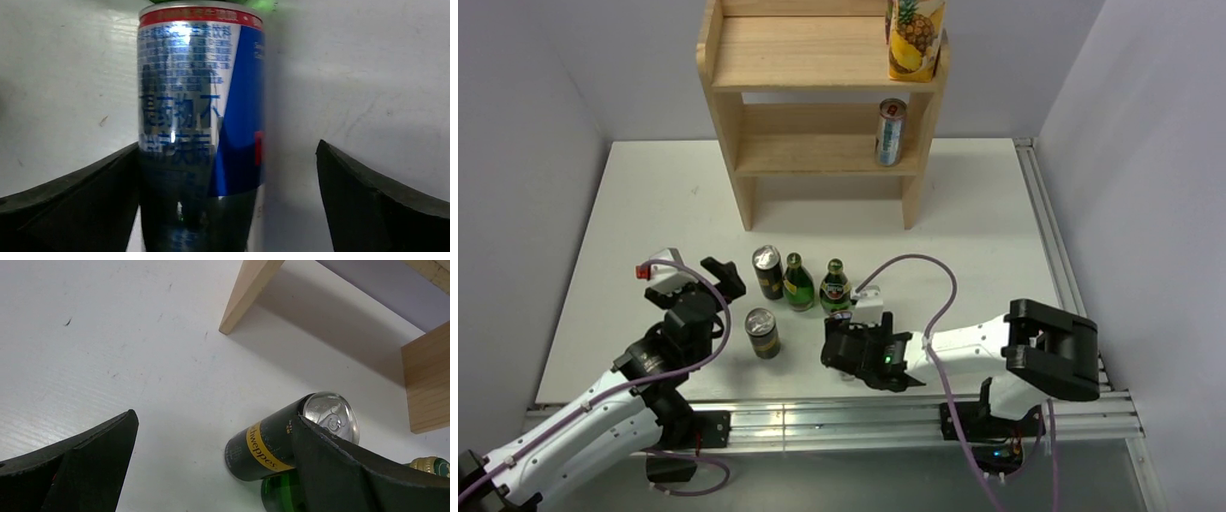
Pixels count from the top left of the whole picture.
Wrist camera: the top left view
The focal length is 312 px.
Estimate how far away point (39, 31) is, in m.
0.172
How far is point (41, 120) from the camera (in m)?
0.175
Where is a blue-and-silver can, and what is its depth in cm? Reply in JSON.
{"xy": [197, 130], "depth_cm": 10.6}
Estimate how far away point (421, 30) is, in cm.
14.2
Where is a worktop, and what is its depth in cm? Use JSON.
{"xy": [362, 43], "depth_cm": 14.6}
